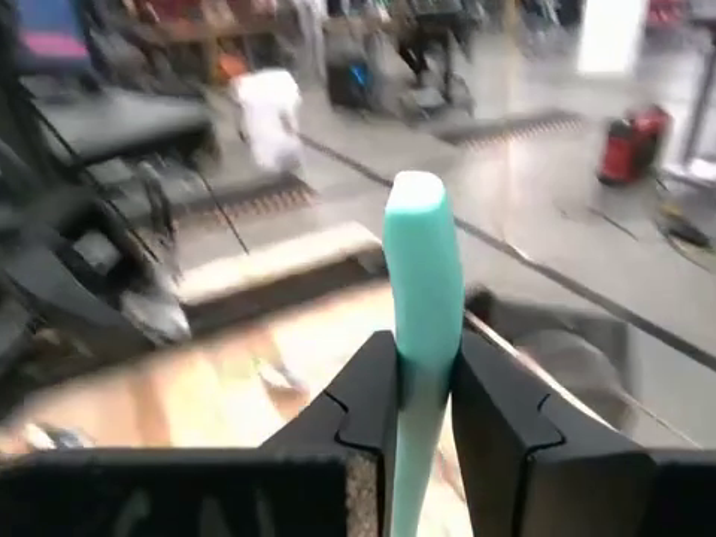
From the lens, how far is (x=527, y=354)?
0.531 metres

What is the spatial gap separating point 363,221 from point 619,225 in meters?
1.430

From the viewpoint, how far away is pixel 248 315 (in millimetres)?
630

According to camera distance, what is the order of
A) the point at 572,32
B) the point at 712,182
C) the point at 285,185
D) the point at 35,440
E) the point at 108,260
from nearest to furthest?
the point at 108,260 < the point at 35,440 < the point at 712,182 < the point at 285,185 < the point at 572,32

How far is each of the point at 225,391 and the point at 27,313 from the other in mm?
334

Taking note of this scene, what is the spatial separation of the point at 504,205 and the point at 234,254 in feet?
5.294

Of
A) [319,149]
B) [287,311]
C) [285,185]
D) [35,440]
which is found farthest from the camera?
[319,149]

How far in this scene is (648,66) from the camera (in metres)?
5.219

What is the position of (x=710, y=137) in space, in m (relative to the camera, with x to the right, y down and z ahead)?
(2.477, -0.917, 3.263)

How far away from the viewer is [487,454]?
0.074m

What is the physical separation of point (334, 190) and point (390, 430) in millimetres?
3299

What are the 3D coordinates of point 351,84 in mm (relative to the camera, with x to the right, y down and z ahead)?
(-63, -1868, 4902)

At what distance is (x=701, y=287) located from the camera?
2.050m

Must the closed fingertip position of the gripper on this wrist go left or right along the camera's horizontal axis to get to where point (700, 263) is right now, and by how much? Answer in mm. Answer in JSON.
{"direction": "right", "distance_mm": 1612}

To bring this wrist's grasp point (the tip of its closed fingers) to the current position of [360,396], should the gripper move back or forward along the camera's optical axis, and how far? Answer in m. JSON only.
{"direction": "back", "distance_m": 0.035}

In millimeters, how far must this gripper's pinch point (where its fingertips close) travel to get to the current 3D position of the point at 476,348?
17

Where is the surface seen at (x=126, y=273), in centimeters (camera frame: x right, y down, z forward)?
(-12.7, 0.3, 26.9)

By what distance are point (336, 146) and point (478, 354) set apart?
13.758ft

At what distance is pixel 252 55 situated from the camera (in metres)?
4.950

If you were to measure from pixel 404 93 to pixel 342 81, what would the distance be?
2.212ft

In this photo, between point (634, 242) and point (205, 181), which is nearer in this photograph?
point (634, 242)

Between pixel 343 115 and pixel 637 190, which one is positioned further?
pixel 343 115

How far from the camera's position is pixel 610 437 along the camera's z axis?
60 mm

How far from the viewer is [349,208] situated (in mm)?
3038

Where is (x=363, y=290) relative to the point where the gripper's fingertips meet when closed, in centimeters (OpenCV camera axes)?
(-0.7, 1.1, 57.1)

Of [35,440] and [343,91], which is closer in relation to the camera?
[35,440]

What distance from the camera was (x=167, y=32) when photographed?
4.471 metres
